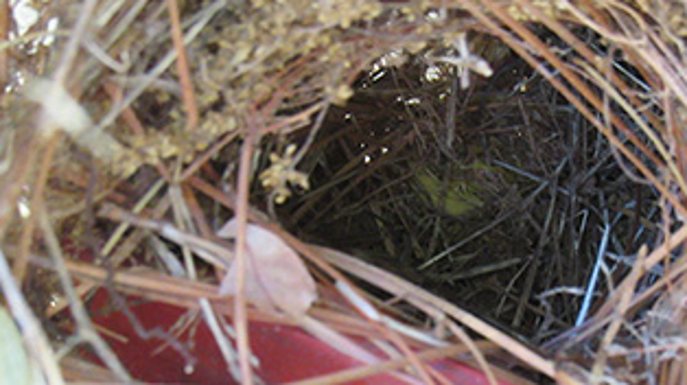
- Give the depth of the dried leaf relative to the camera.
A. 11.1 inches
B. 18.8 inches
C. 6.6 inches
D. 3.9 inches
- A
